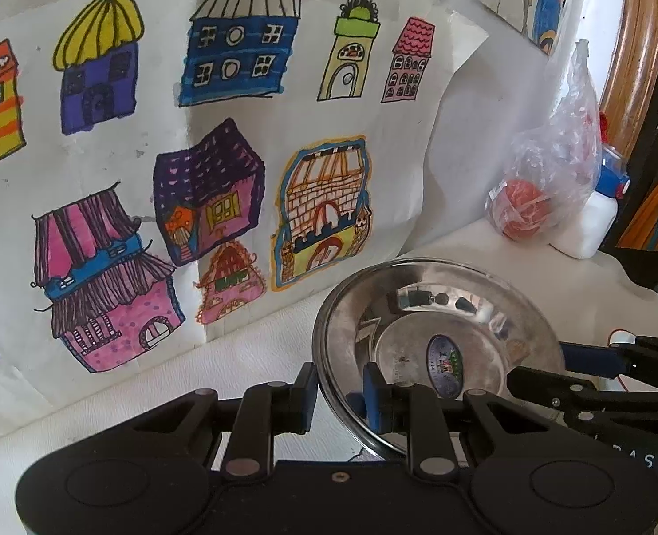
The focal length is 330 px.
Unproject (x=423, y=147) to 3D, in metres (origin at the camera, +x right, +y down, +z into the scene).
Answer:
(0.075, -0.097, 0.248)

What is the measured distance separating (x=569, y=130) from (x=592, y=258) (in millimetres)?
202

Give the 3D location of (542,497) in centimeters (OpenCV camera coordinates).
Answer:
(3.9, 4.2, 4.1)

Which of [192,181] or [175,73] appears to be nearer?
[175,73]

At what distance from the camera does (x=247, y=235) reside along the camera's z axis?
18.7 centimetres

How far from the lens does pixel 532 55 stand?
26.7 cm

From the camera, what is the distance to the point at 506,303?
0.219m

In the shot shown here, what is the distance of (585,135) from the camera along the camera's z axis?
0.868 feet

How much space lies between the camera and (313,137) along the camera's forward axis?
0.179m

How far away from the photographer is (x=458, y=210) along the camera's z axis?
1.143 ft

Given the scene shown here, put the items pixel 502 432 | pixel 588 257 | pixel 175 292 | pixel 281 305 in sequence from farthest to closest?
1. pixel 588 257
2. pixel 281 305
3. pixel 175 292
4. pixel 502 432

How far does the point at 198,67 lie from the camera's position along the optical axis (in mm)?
113

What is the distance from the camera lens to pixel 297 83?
0.151m

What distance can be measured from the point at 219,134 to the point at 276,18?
6.2 cm

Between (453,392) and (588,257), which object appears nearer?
(453,392)

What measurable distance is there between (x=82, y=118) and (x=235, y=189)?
0.290 feet

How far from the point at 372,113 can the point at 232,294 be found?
0.145m
